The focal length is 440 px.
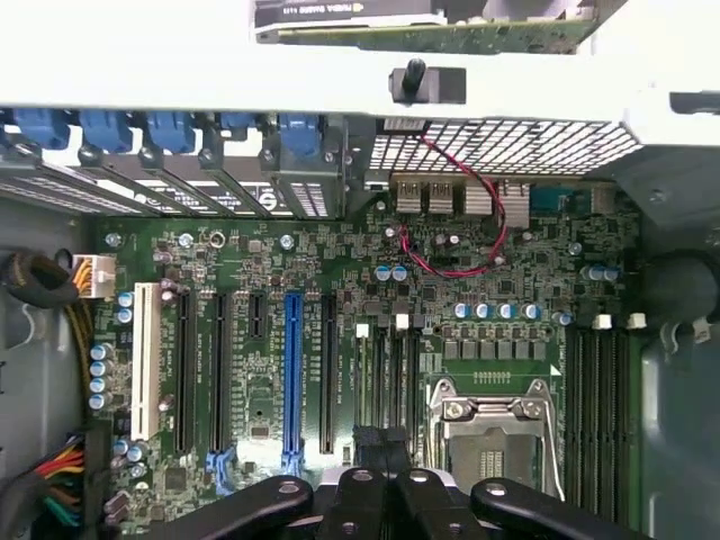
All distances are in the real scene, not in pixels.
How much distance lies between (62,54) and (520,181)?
0.204 meters

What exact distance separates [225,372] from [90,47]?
0.610ft

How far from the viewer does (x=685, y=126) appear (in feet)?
0.429

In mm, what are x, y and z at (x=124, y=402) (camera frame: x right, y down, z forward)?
(-137, 74, 256)

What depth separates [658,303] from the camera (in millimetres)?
255

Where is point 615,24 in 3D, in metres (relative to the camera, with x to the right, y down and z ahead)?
(0.118, -0.115, 0.201)

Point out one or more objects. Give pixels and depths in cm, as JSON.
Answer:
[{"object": "socket", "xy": [491, 433], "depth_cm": 26.0}]

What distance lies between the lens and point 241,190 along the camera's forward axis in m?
0.189

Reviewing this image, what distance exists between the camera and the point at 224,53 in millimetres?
110

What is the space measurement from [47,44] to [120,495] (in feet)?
0.789

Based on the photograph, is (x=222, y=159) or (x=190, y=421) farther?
(x=190, y=421)

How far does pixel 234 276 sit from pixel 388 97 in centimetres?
17.5

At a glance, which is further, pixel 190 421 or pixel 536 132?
pixel 190 421

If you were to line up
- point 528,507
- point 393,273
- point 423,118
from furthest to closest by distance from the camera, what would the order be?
point 393,273
point 423,118
point 528,507

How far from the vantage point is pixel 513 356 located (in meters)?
0.263

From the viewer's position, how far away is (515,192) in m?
0.237

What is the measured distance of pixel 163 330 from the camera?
258 mm

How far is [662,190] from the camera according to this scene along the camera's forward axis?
197mm
